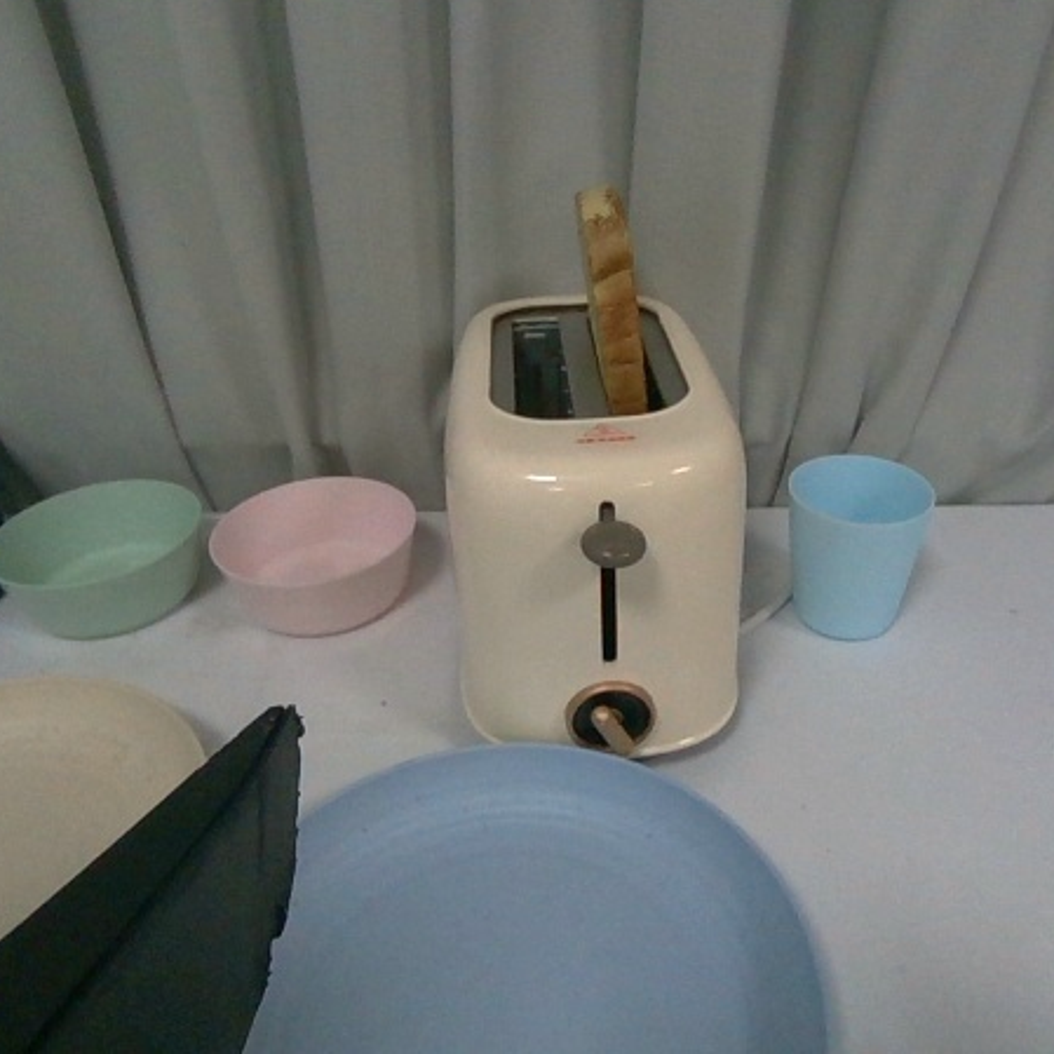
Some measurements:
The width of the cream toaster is 12.1 cm.
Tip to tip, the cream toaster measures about 17.6 cm.
